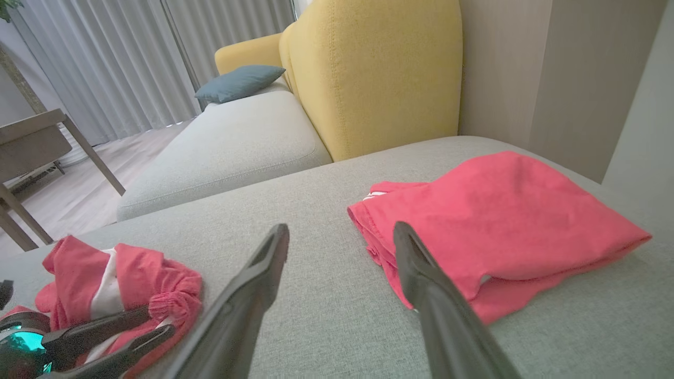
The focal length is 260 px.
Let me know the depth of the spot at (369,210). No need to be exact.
10 inches.

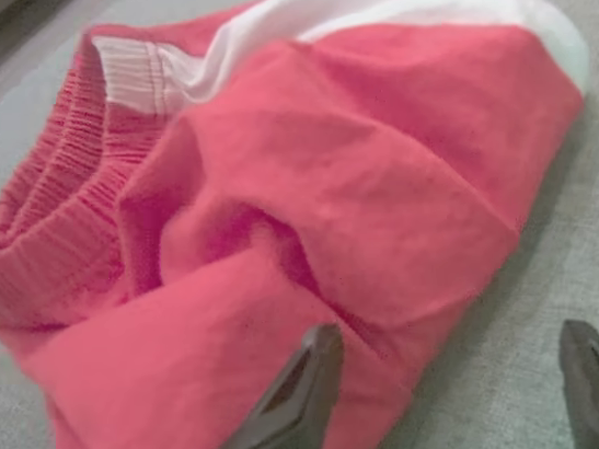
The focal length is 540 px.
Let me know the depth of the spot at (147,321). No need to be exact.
5 inches.

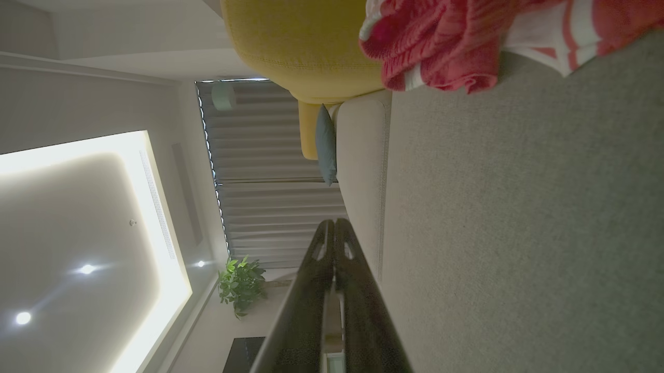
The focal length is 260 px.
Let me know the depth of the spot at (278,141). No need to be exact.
149 inches.

